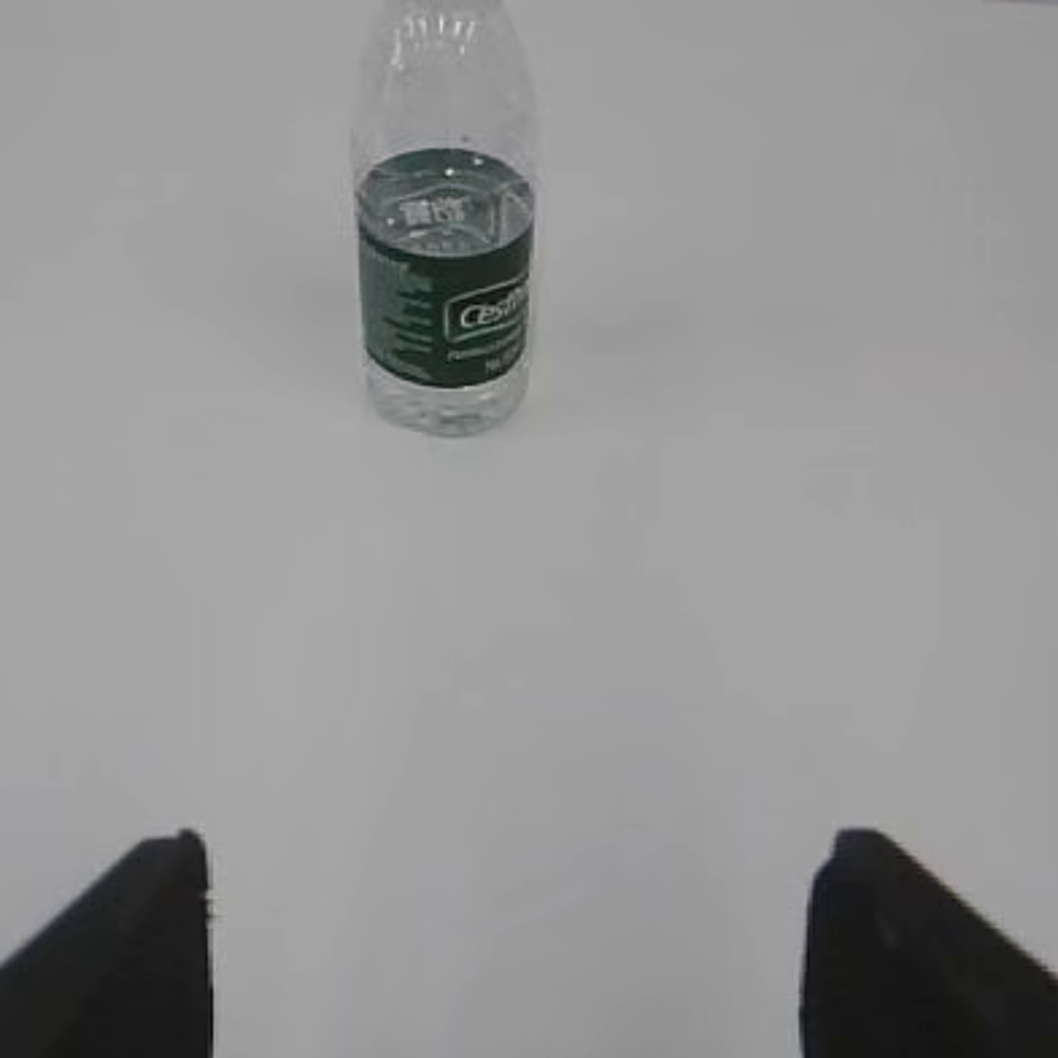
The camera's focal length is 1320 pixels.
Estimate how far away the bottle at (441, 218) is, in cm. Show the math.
Actual size ≈ 5.5 cm
Endpoints: (357, 218), (533, 218)
Apparent size = 533 − 357 = 176 px
Distance from the camera = focal length × actual size / apparent size = 1320 × 5.5 / 176 = 41.2 cm
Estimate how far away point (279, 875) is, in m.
0.364
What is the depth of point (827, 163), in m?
0.592
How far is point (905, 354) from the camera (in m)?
0.512
